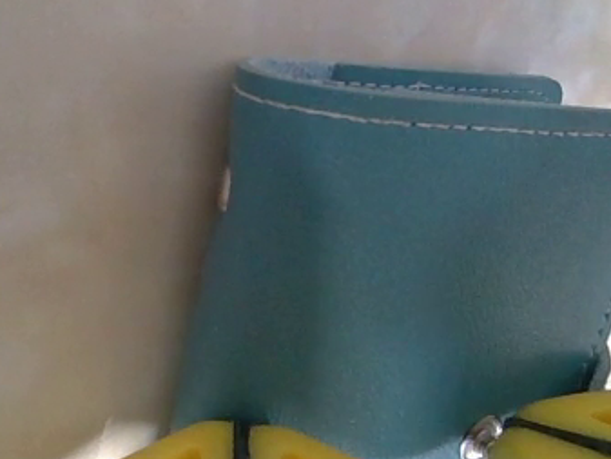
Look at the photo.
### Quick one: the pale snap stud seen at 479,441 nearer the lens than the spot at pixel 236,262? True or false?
False

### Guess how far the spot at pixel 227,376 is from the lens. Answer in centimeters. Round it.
9 cm.

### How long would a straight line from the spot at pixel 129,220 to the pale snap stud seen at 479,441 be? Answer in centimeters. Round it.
Best guess: 7 cm.

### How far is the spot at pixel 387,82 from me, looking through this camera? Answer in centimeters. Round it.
About 11 cm from the camera.

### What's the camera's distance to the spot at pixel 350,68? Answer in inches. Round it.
Maybe 4 in.

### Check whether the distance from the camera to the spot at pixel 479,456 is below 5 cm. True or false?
False

